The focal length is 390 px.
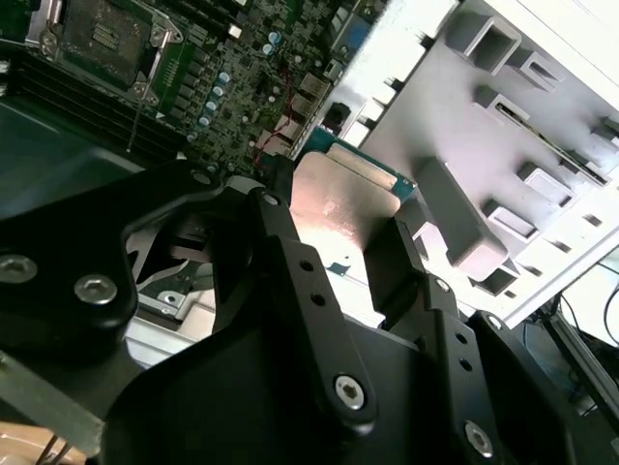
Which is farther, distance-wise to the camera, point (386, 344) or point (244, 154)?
point (244, 154)

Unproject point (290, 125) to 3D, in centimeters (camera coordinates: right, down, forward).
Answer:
(-1.3, -8.2, 29.9)

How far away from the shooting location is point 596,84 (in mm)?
320

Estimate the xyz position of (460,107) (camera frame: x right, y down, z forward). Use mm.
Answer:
(133, -107, 332)

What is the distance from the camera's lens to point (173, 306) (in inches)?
9.50

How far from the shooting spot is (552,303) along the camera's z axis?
1165mm

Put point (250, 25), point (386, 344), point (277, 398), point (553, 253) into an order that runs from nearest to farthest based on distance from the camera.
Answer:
1. point (277, 398)
2. point (386, 344)
3. point (250, 25)
4. point (553, 253)

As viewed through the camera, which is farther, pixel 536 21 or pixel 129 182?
pixel 536 21

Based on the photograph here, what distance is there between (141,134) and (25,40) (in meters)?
0.100

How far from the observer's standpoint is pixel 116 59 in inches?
11.77

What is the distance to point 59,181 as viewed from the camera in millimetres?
286

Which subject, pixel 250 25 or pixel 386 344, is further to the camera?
pixel 250 25

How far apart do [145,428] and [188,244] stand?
58mm

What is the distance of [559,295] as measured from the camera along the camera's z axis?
117.3cm

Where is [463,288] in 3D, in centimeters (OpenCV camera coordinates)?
(18.4, 6.8, 45.1)

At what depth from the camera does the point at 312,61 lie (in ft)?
0.976

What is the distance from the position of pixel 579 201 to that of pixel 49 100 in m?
0.504

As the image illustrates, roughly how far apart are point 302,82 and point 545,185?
248 mm

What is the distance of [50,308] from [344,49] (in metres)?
0.182

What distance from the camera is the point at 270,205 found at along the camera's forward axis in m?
0.108

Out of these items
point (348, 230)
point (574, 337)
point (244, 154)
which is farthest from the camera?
point (574, 337)

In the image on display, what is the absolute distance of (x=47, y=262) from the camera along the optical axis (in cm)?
6.4
